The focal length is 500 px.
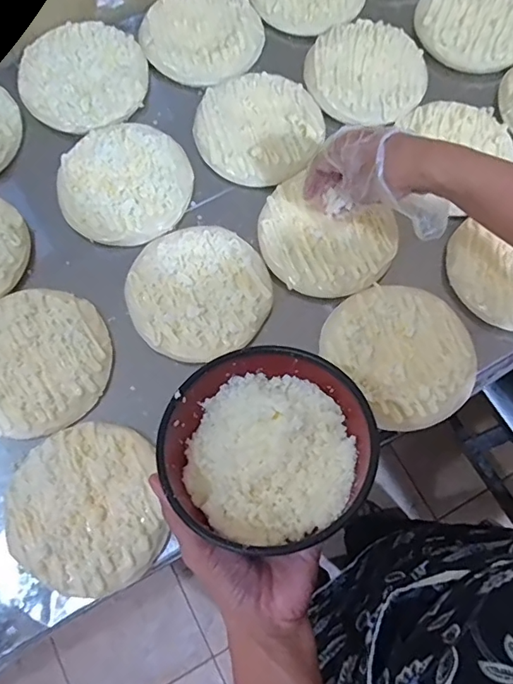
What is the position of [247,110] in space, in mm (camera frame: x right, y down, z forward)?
(-11, -270, 581)

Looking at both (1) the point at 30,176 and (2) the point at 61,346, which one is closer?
(2) the point at 61,346

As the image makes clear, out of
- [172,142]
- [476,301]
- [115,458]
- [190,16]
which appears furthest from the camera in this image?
[190,16]

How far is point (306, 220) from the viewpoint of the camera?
0.54 metres

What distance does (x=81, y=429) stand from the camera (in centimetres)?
46.6

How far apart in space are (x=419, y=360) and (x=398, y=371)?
0.02m

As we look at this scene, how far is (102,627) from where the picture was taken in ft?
3.64

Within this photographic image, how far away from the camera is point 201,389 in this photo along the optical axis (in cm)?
36.5

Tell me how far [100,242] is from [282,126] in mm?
248

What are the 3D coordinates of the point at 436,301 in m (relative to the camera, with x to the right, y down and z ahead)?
(0.181, -0.040, 0.499)

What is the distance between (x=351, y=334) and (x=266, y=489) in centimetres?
19.8

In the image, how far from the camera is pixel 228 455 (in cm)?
36.5

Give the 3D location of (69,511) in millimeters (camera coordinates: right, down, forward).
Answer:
(-164, 149, 438)

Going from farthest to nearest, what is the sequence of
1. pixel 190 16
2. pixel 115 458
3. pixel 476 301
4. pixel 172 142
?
pixel 190 16 > pixel 172 142 > pixel 476 301 > pixel 115 458

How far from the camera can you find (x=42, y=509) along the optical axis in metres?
0.44

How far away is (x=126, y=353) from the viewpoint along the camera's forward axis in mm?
505

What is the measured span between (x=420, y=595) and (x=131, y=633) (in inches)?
37.48

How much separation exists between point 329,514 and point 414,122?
463 mm

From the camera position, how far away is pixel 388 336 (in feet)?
1.62

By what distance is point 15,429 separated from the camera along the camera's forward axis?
46.9cm

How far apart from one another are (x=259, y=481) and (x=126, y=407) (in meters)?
0.20

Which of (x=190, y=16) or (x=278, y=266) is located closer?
(x=278, y=266)
